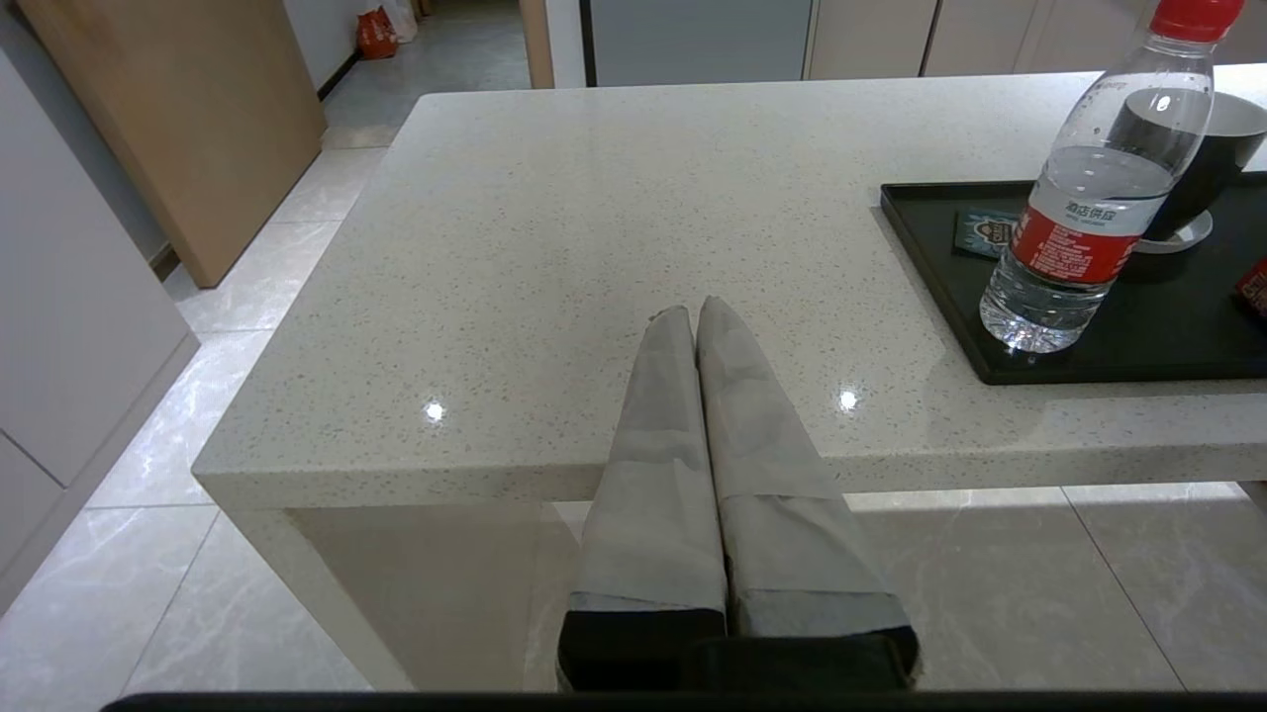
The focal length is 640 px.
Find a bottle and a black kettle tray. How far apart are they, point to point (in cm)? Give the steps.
Bottle: at (1128, 139), depth ≈ 33.2 cm
Black kettle tray: at (1172, 332), depth ≈ 44.2 cm
Gap in the image plane ≈ 15.1 cm
Depth gap = 44.2 - 33.2 = 11.0 cm
Total distance = √(gap in the image plane² + depth gap²) = √(15.1² + 11.0²) = 18.7 cm
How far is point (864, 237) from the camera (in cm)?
54.6
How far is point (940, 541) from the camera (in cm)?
125.6
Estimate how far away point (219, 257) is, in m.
1.998
